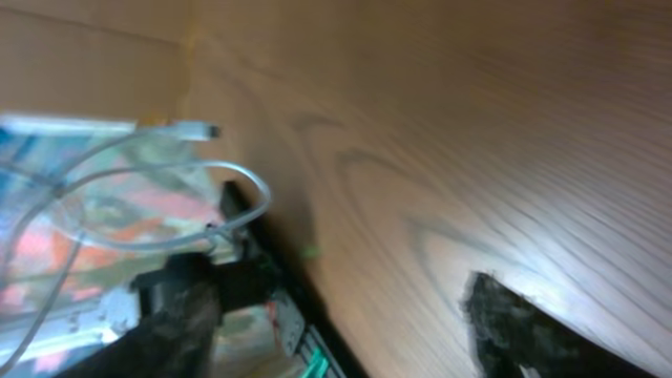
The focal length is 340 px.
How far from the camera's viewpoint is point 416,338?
11.37 inches

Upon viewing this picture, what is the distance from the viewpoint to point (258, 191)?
51.3cm

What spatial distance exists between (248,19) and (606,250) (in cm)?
52.9

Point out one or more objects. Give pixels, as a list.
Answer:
- white cable (265, 193)

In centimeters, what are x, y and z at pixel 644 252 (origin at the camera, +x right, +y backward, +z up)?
(15.9, -17.3, -3.3)

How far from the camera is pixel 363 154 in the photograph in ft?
1.090

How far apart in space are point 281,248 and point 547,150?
0.342 meters

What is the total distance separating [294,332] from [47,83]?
2.263 ft

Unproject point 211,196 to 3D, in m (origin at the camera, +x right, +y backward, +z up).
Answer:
(-0.366, -1.028, -0.029)

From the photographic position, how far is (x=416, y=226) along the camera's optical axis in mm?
285

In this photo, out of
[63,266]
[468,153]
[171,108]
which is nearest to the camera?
[468,153]

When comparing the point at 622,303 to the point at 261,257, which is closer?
the point at 622,303

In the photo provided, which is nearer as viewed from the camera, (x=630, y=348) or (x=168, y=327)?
(x=168, y=327)

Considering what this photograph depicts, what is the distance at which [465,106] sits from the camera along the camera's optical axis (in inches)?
9.73

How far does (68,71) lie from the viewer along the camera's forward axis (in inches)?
26.42

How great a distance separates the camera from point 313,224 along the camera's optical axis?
0.402 metres

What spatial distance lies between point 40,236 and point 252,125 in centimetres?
69.4

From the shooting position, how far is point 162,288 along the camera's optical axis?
356mm
